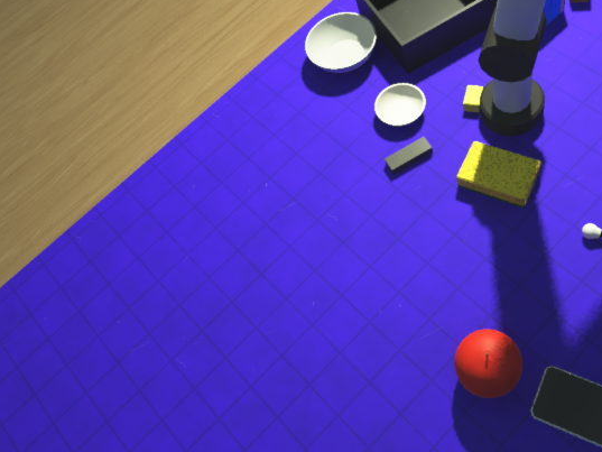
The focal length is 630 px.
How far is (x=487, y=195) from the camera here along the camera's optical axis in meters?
0.889

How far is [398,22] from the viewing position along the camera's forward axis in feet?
3.535

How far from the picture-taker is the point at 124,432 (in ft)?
2.945

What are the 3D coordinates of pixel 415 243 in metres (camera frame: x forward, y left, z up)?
(0.893, -0.164, -0.026)

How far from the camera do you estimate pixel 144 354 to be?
3.087 feet

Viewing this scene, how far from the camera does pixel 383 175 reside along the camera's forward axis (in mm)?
957

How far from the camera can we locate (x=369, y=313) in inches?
34.18

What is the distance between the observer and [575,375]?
748 millimetres

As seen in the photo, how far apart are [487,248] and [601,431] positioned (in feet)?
0.893

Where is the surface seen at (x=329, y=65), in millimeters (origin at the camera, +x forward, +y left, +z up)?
(1074, -49, 273)

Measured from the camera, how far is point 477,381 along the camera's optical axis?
2.380 feet

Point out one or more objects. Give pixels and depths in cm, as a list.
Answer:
- block (408,155): 94.2 cm
- bowl (400,104): 100.0 cm
- bin (426,1): 108.1 cm
